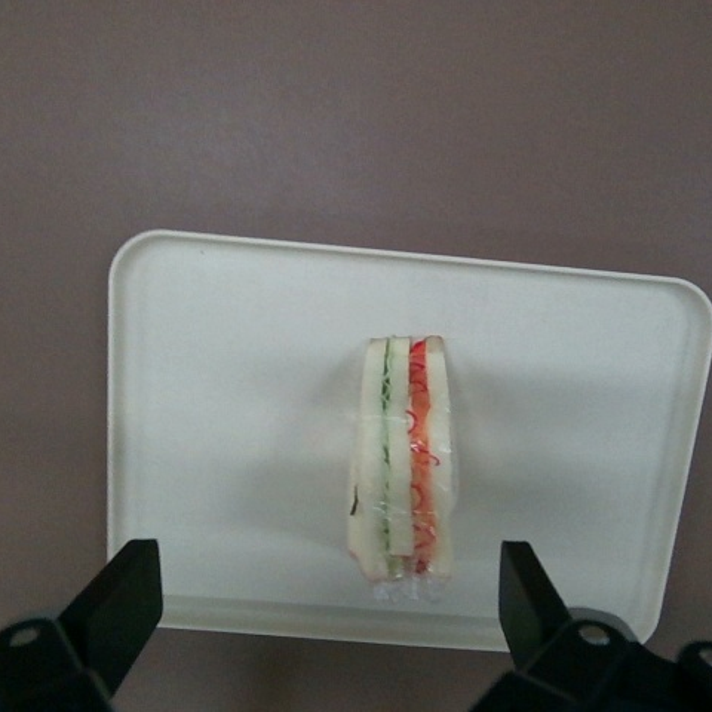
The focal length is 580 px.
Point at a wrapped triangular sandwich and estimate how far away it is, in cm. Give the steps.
Pixel: (405, 453)
Edge pixels: (352, 462), (453, 462)
Span in the image = 453 - 352 = 101 px
Actual span ≈ 5.6 cm
Distance from the camera = focal length · actual span / span in the image = 580 · 5.6 / 101 = 32.2 cm
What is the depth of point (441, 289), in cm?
36.3
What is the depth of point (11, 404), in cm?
37.5
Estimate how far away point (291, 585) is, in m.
0.399
